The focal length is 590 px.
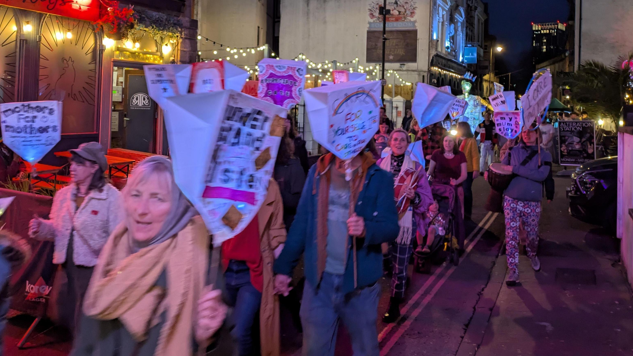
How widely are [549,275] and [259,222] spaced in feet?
16.7

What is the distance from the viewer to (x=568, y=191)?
10235 millimetres

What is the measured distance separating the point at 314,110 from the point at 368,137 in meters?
0.42

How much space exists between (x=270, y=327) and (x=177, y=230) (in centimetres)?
193

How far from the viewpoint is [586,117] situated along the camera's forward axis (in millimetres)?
27435

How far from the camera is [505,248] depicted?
9.46 m

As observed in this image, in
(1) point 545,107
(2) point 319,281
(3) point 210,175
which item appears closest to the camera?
(3) point 210,175

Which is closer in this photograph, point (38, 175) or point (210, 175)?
point (210, 175)

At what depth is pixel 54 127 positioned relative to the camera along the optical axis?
5516 millimetres

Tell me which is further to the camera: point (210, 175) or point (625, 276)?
point (625, 276)

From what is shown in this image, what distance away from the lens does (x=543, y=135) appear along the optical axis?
1641 cm

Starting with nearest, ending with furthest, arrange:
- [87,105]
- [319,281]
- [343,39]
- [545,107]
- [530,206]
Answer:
[319,281], [530,206], [545,107], [87,105], [343,39]

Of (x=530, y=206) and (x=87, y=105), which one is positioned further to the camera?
(x=87, y=105)

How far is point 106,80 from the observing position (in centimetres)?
1379

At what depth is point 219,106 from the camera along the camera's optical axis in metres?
2.43

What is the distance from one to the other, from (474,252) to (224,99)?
7533mm

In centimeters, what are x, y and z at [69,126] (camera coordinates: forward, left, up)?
(1302, 555, 117)

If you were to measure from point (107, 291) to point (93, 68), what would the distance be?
12.4 meters

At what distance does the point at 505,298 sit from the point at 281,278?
397 centimetres

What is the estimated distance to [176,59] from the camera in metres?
16.0

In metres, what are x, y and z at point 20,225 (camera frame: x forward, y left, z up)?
(5.60, 2.87, -0.46)

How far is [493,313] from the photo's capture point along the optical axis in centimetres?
642

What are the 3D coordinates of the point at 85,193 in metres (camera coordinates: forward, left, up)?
(4.23, 1.69, -0.11)
